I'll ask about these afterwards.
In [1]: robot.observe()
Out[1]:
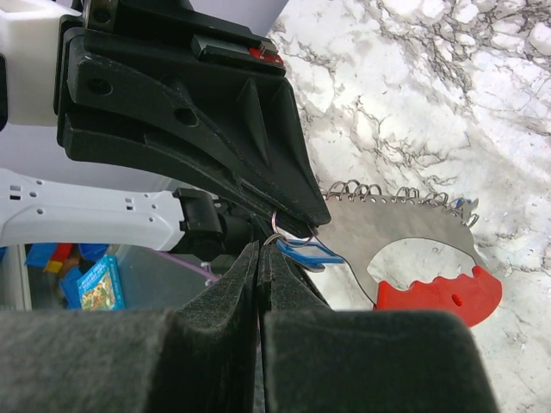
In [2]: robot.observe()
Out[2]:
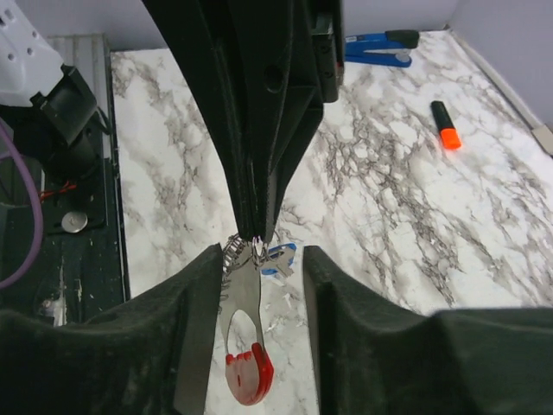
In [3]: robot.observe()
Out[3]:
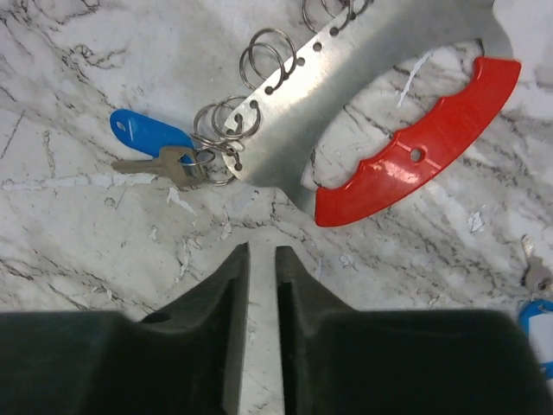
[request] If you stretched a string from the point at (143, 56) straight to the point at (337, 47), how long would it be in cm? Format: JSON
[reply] {"result_cm": 9.7}
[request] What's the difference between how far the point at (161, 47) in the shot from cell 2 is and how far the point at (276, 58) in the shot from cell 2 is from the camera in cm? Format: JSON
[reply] {"result_cm": 52.7}
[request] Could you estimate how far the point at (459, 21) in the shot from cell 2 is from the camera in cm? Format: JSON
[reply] {"result_cm": 76.9}
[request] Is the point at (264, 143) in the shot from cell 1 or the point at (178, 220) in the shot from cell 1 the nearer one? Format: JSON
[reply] {"result": "point at (264, 143) in the shot from cell 1"}
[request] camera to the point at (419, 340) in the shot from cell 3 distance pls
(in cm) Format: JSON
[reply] {"result_cm": 3.3}
